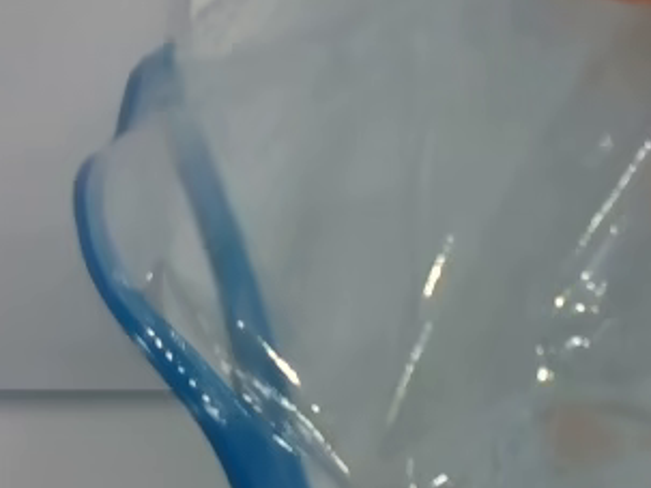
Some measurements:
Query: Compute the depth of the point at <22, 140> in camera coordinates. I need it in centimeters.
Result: Approximately 99.2 cm.
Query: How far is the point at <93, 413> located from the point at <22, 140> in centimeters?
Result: Approximately 80.8 cm.
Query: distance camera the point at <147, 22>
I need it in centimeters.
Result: Approximately 97.0 cm.
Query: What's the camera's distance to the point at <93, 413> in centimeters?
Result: Approximately 173.8 cm.
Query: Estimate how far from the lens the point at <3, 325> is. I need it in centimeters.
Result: Approximately 105.5 cm.
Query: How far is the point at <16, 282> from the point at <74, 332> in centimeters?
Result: Approximately 6.1 cm.
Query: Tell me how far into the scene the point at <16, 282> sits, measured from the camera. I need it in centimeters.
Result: Approximately 104.0 cm.
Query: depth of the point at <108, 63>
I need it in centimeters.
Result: Approximately 97.8 cm.
